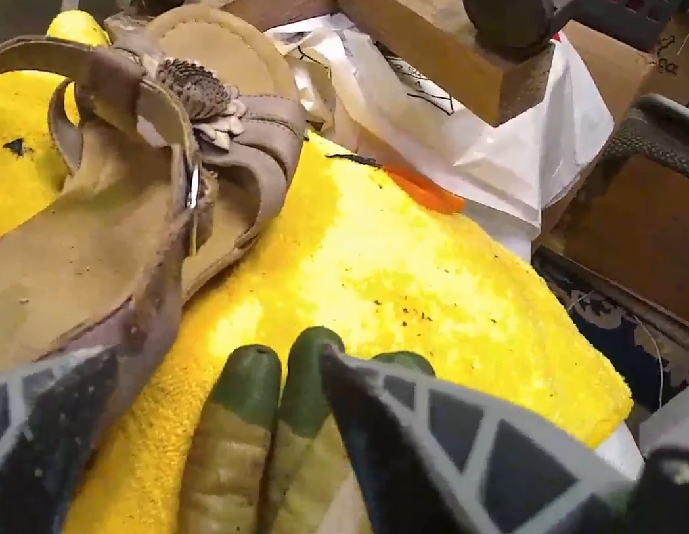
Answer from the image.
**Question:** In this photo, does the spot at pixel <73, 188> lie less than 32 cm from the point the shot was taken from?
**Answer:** yep

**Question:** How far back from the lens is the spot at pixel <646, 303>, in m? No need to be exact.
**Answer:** approximately 1.86 m

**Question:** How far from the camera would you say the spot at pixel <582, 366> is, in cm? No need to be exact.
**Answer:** approximately 32 cm

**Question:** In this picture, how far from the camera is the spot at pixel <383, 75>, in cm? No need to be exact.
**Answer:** approximately 40 cm

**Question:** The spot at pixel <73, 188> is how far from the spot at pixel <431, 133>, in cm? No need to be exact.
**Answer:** approximately 26 cm

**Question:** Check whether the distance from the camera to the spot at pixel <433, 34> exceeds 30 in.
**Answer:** nope

